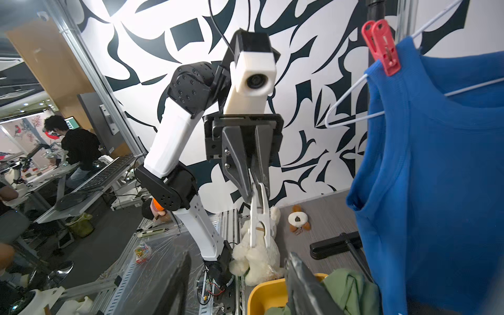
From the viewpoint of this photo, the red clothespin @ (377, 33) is 176 mm away.
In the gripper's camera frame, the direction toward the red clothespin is up.
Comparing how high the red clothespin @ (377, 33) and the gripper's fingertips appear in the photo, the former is higher.
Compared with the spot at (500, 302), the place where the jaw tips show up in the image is higher.
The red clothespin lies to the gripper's right.
